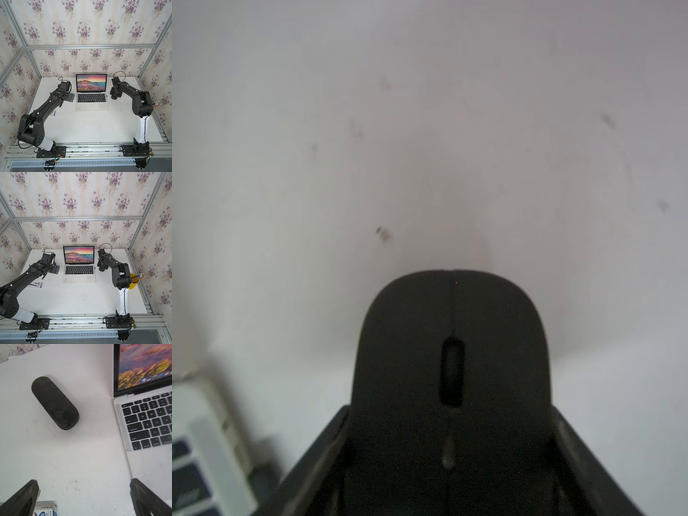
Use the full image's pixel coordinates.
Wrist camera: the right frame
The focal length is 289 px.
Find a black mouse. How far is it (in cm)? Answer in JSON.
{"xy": [451, 339], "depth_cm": 7.7}
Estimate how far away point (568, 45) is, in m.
0.10
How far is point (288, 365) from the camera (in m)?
0.12
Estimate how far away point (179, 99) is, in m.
0.11
